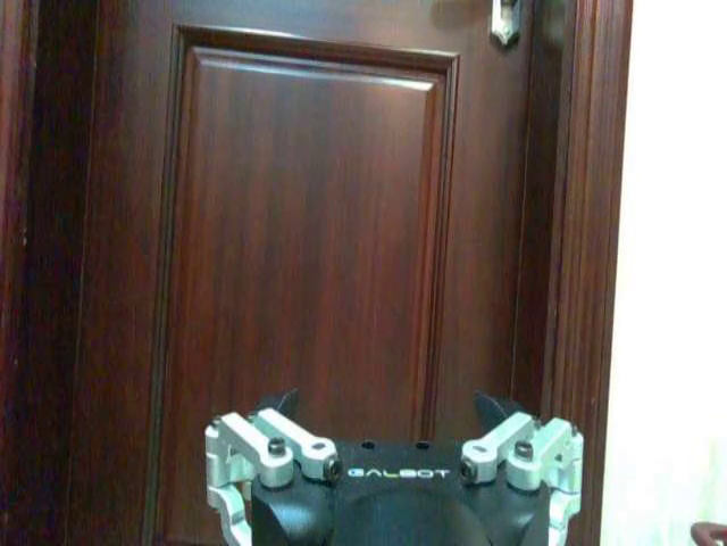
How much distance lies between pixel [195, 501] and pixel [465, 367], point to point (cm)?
44.4 centimeters

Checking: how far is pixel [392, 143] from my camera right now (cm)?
Around 57.1 centimeters.

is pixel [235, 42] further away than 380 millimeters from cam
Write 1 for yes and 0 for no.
1

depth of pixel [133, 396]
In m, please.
Maybe 0.558 meters.

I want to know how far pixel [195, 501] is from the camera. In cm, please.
Roughly 56.6 centimeters.

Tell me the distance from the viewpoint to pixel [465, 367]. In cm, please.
Estimated at 57.1 centimeters.

